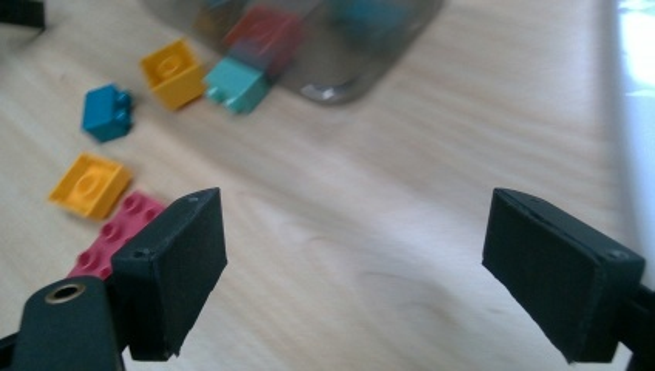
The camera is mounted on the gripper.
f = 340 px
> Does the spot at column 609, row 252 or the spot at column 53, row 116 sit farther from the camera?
the spot at column 53, row 116
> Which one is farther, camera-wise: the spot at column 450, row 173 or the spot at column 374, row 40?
the spot at column 374, row 40
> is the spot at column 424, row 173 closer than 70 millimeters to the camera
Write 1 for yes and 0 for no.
0
